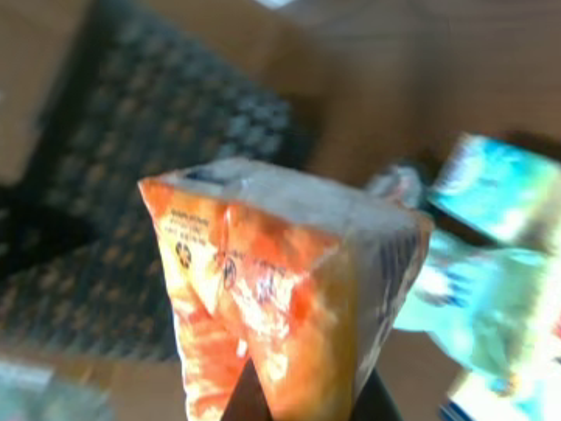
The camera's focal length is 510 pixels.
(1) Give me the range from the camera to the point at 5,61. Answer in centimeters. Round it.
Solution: 87 centimeters
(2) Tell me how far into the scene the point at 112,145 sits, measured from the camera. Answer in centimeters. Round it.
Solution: 49 centimeters
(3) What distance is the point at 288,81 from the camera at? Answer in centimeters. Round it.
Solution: 76 centimeters
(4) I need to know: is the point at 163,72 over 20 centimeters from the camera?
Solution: yes
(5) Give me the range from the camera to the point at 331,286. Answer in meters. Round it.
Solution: 0.07 meters
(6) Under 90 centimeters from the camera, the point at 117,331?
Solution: yes
